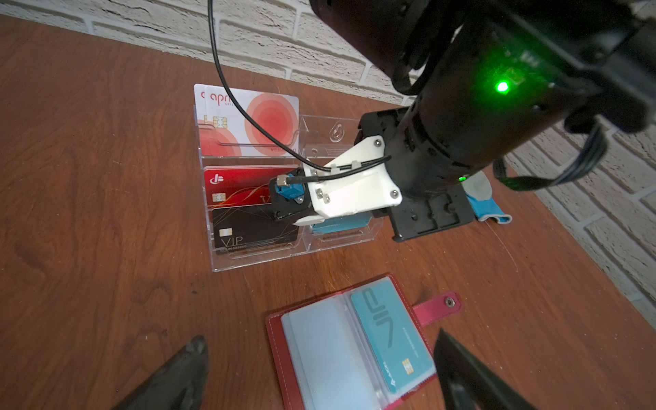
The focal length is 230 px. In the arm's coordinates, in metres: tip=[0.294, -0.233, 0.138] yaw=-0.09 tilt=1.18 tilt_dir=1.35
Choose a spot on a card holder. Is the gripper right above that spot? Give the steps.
Card holder: at (284, 354)
Going straight down, the gripper lands at: (273, 382)
Gap right in the image ≈ 0.006 m
Gap up in the image ≈ 0.019 m
Image right, in the arm's axes = (cos(yaw), sin(yaw)) = (cos(-0.09), sin(-0.09)) = (0.996, -0.090)
Image up, in the arm's axes = (-sin(yaw), cos(yaw)) = (0.090, 0.996)
Move = gap right × image right + gap up × image up = 0.006 × (0.996, -0.090) + 0.019 × (0.090, 0.996) = (0.008, 0.018) m
New position = tip + move = (0.294, -0.233) + (0.008, 0.018) = (0.302, -0.215) m
Distance to move = √(0.008² + 0.018²) = 0.01970 m
Lined up (within 0.02 m)? 0.01970 < 0.02, so yes
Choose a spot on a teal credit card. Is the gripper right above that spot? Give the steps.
Teal credit card: at (390, 341)
Going straight down, the gripper lands at: (273, 382)
Gap right in the image ≈ 0.110 m
Gap up in the image ≈ 0.033 m
Image right, in the arm's axes = (cos(yaw), sin(yaw)) = (cos(-0.09), sin(-0.09)) = (0.996, -0.090)
Image up, in the arm's axes = (-sin(yaw), cos(yaw)) = (0.090, 0.996)
Move = gap right × image right + gap up × image up = 0.110 × (0.996, -0.090) + 0.033 × (0.090, 0.996) = (0.113, 0.023) m
New position = tip + move = (0.294, -0.233) + (0.113, 0.023) = (0.407, -0.210) m
Distance to move = √(0.113² + 0.023²) = 0.115 m
Lined up (within 0.02 m)? 0.115 ≥ 0.02, so no
